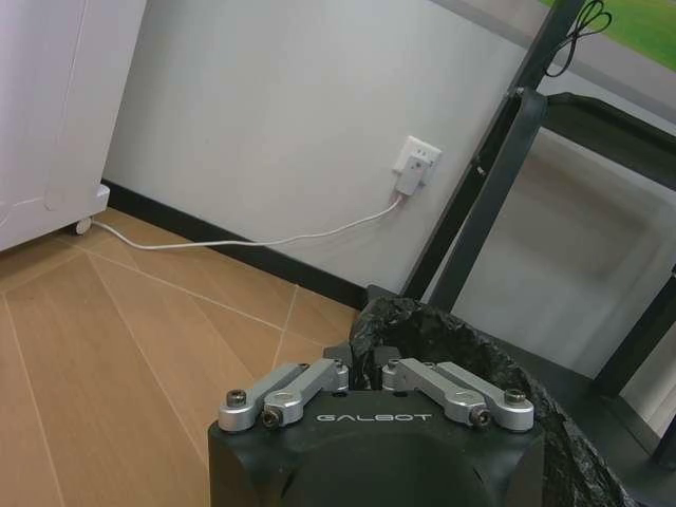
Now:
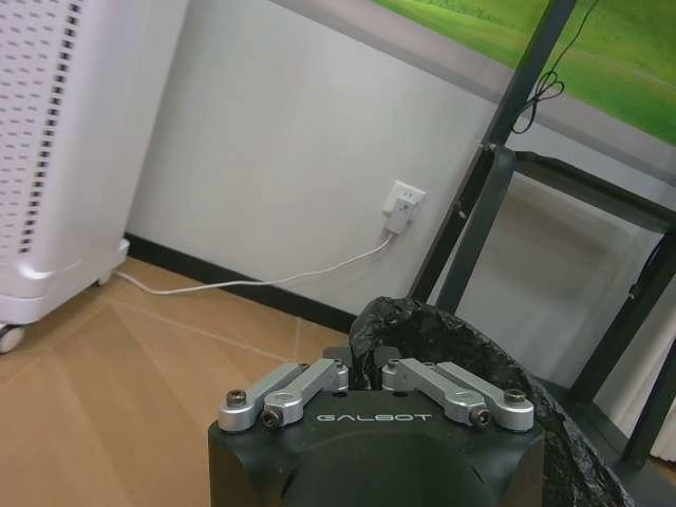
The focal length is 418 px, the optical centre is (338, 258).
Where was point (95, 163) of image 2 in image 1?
[50, 78]
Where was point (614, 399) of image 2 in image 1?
[645, 393]
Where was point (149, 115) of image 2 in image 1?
[125, 39]
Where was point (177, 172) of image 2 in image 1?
[169, 119]
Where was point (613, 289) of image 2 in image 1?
[650, 270]
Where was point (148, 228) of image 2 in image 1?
[134, 179]
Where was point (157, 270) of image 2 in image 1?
[146, 226]
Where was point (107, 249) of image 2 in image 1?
[79, 192]
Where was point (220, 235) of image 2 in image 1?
[214, 190]
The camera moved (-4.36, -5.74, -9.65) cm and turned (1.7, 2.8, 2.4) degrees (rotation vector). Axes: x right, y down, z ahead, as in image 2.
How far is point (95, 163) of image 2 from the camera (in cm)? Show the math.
Match in image 1: (50, 78)
Lens distortion: small
Corrected for the turn = (50, 78) rotated by (-1.7, -2.8, -2.4) degrees = (15, 99)
Disparity in x = 15 - 95 = -80 px
Pixels from centre = 15 - 338 = -323 px
Depth = (focal length * move right - pixels from centre * move ahead) / disparity = (418 * (-4.36) - (-323) * (-9.65)) / (-80) = (-1822.48 - 3116.95) / (-80) = -4939.43 / (-80) = 61.7 cm
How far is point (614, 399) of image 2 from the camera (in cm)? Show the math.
Match in image 1: (645, 393)
Lens distortion: small
Corrected for the turn = (645, 393) rotated by (-1.7, -2.8, -2.4) degrees = (623, 390)
Disparity in x = 623 - 614 = 9 px, too small to triangulate
Estimated depth ≈ 111.6 cm
